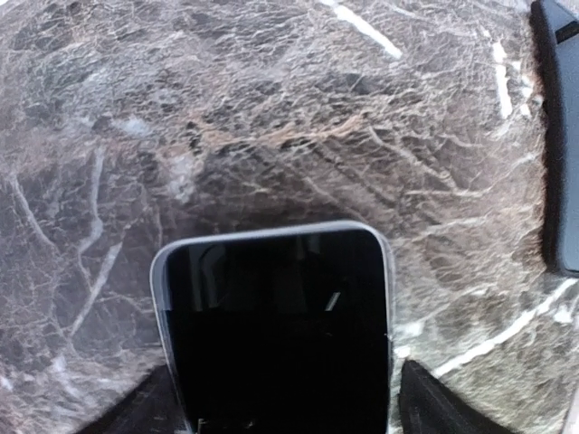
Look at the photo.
[request] left/right + up/down from the gripper's centerline to the phone at pixel (274, 316)
[reply] 0.005m to the left / 0.019m up
[request] What distance separates the phone at pixel (274, 316) from the camera?
[reply] 0.097m
